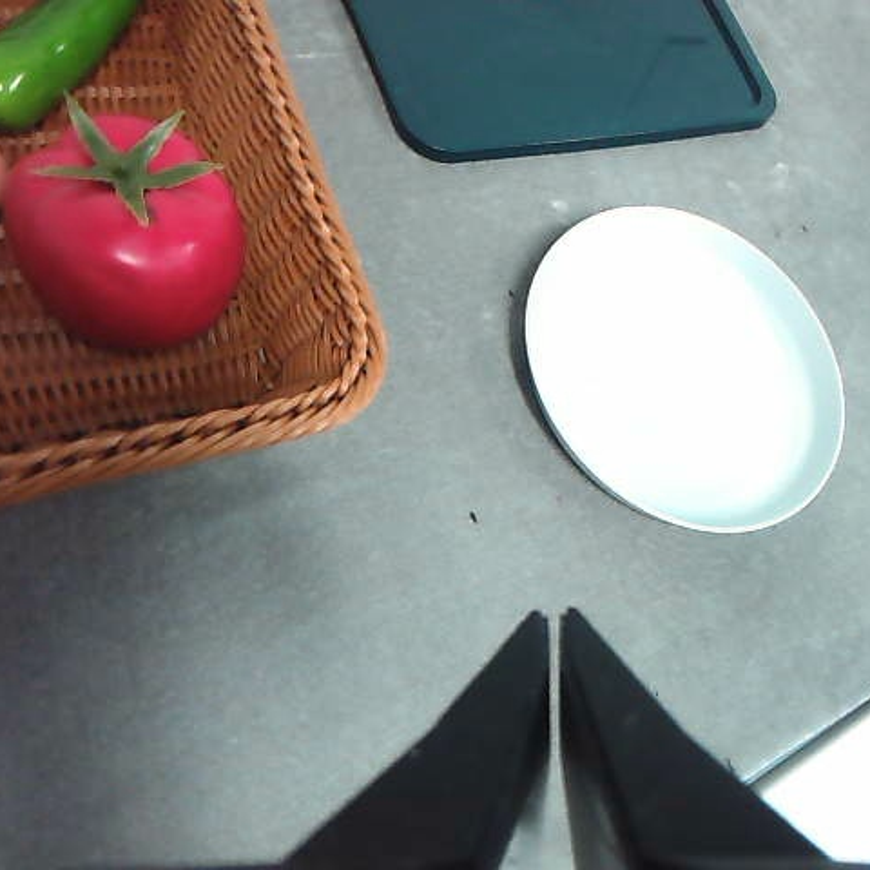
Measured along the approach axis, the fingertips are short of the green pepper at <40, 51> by 10 inches.
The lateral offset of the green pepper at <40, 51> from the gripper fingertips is 8 inches left.
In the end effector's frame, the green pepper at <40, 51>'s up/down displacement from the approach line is 4 inches up.
